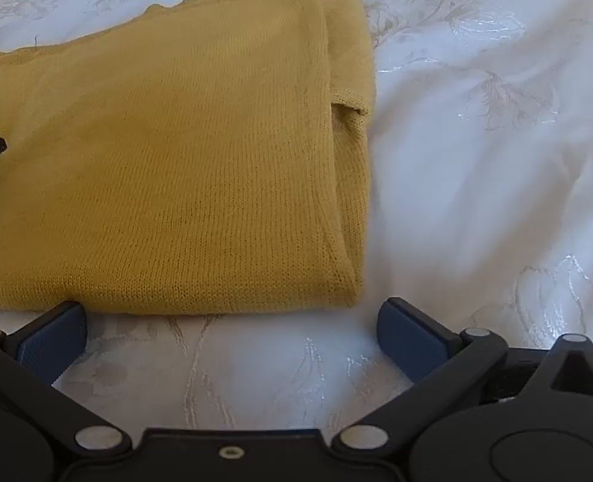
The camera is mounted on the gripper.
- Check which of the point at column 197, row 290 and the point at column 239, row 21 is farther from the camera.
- The point at column 239, row 21 is further.
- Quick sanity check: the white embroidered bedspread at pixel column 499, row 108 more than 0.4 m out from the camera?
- no
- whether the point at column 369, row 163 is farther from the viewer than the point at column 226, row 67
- no
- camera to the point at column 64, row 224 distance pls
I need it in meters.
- Depth: 0.157 m.
